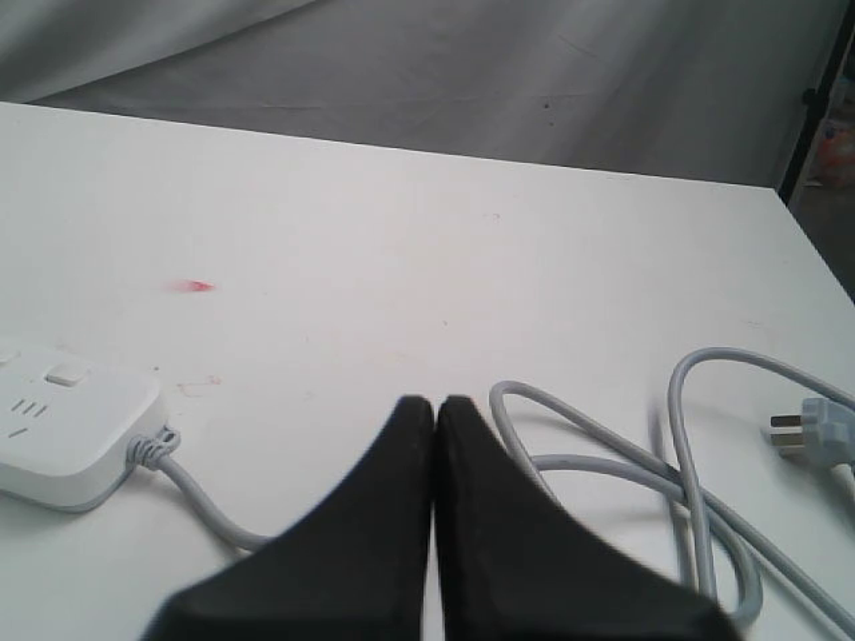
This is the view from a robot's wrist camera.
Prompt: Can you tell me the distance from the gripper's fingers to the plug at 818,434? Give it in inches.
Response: My estimate: 12.2 in.

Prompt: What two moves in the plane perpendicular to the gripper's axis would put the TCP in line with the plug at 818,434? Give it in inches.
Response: It's 8.1 in right and 4.7 in down in the gripper's frame.

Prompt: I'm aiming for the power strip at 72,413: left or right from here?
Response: That's left.

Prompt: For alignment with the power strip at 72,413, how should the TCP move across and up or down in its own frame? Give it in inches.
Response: Go 6.5 in left and 3.5 in down.

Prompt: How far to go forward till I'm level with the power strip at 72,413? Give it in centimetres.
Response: 17.3 cm from the fingertips.

